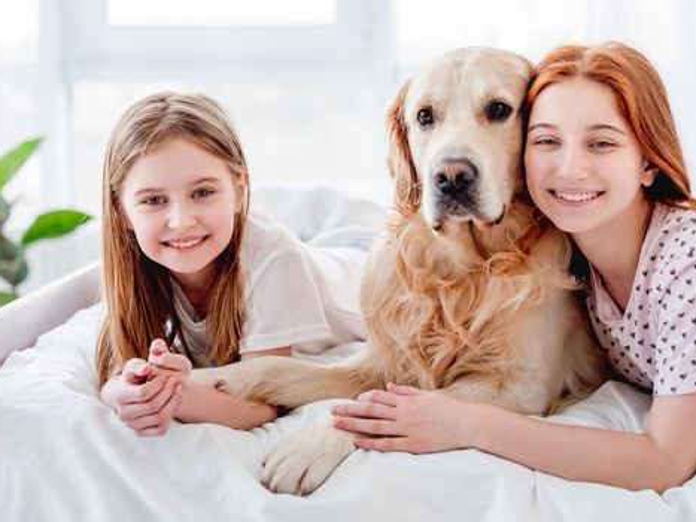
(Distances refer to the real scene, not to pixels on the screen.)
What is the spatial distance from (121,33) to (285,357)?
8.18 feet

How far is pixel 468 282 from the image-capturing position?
1691 mm

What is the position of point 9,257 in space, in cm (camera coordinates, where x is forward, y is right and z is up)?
(338, -103, 1)

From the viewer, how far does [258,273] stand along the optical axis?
71.6 inches

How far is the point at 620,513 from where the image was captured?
1.32 m

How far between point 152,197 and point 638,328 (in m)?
0.78

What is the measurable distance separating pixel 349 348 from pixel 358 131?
7.50 feet

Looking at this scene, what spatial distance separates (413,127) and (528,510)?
63 cm

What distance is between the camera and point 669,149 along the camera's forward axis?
1.54 meters

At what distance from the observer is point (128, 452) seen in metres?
1.46

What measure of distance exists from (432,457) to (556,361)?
0.40 metres

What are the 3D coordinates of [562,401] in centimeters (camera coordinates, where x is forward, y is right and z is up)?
(173, 35, -23)

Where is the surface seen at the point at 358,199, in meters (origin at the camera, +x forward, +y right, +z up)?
(2.79, 0.03, 0.16)

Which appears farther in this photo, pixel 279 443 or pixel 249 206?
pixel 249 206

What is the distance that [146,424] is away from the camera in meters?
1.46

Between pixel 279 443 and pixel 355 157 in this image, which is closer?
pixel 279 443

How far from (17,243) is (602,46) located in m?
2.47

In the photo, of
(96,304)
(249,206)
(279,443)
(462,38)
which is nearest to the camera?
(279,443)

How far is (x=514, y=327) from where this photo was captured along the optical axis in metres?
1.68

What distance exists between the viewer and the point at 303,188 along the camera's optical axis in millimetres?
2906

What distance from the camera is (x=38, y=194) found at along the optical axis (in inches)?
157

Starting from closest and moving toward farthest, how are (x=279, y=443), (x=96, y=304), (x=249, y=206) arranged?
1. (x=279, y=443)
2. (x=249, y=206)
3. (x=96, y=304)
